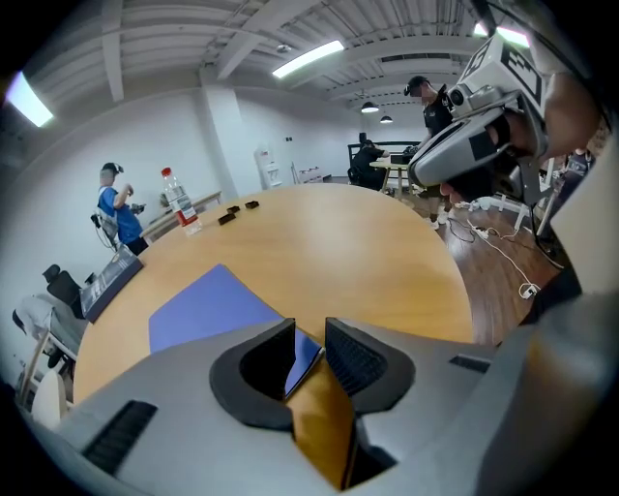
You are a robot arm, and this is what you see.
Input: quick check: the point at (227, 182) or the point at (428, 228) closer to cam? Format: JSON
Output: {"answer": "point at (428, 228)"}
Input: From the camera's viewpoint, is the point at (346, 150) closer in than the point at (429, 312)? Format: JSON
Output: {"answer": false}
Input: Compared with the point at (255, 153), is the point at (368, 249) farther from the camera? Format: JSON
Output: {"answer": false}
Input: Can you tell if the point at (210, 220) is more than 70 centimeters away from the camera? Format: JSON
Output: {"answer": false}
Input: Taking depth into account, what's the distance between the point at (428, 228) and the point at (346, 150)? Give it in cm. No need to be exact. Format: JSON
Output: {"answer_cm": 647}
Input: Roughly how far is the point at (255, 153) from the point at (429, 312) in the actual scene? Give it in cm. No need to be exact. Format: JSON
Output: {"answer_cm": 344}
